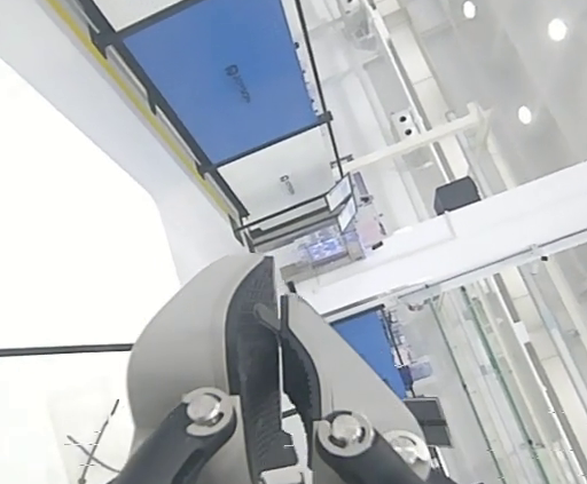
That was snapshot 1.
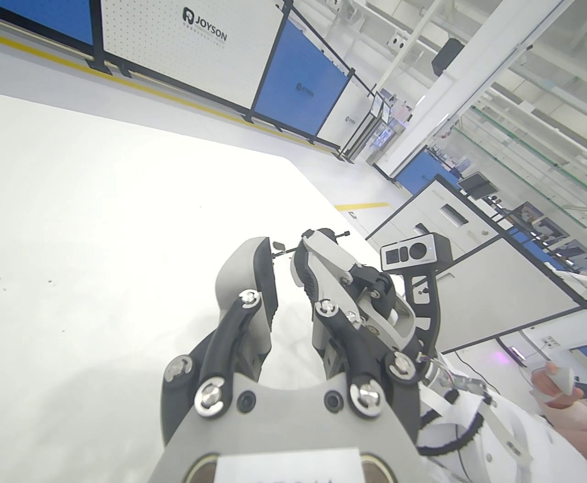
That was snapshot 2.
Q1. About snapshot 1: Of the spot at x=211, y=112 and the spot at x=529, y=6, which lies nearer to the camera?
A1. The spot at x=211, y=112.

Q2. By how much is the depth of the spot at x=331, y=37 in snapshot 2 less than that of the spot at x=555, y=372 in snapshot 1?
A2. 1.33 metres.

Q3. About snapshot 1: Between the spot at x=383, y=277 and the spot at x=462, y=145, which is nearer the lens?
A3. The spot at x=383, y=277.

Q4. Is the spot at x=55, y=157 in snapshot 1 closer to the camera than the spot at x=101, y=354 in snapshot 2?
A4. No.

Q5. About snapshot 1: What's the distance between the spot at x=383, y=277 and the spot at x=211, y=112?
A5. ~1.76 metres.

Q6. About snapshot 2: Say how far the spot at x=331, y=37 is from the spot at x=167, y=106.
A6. ~3.69 metres.

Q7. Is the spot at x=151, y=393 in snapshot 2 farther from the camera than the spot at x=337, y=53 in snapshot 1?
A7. No.

